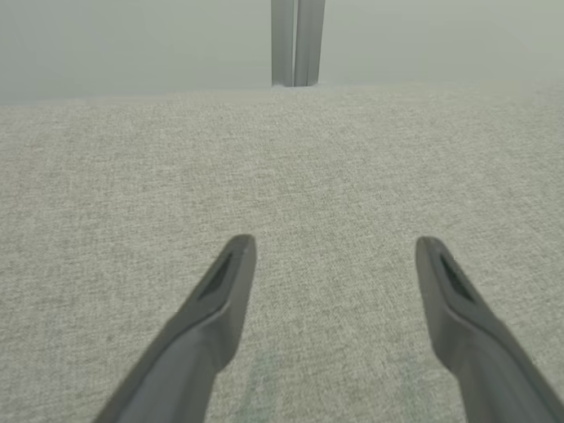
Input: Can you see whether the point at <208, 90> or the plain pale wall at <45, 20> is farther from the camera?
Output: the point at <208, 90>
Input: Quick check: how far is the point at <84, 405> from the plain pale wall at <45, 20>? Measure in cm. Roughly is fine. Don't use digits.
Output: fifty-four centimetres
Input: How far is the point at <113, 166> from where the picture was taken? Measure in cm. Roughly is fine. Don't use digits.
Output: twenty-one centimetres
